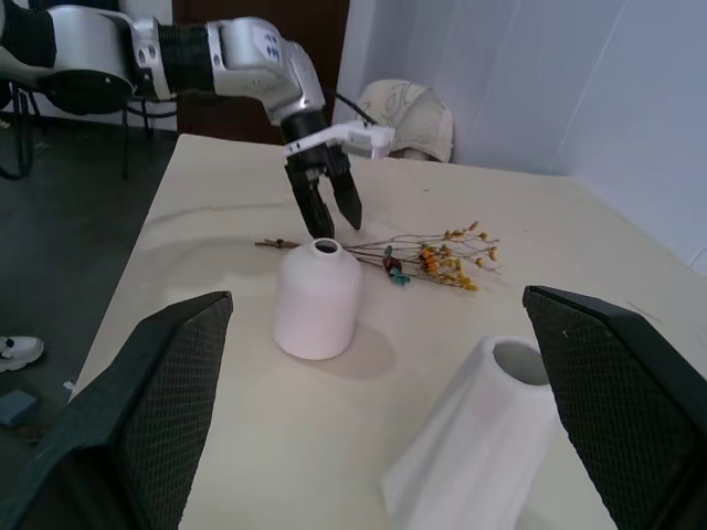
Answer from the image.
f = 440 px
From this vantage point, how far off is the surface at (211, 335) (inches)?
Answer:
3.5 in or so.
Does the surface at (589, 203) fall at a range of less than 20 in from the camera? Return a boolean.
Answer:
False
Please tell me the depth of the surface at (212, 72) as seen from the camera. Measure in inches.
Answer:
The surface at (212, 72) sits about 14.9 in away.
